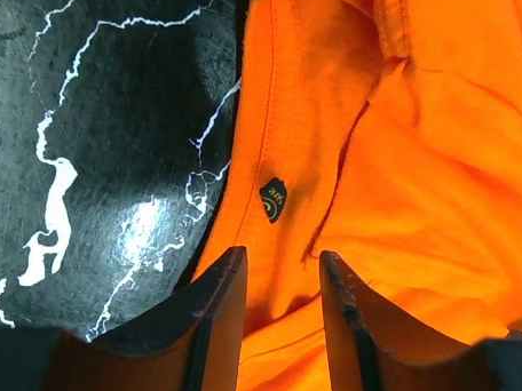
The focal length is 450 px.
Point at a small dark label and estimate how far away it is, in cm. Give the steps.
Pixel: (273, 194)
Edge pixels: (270, 182), (279, 215)
Span in pixels = sqrt((279 - 270)**2 + (215 - 182)**2) = 34 px
Real span ~ 1.4 cm
Distance = focal length * real span / span in pixels = 450 * 1.4 / 34 = 18.5 cm
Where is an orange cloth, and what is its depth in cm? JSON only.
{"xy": [456, 144], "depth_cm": 17.3}
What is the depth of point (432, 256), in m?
0.22
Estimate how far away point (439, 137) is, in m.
0.17
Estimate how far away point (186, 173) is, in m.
0.17
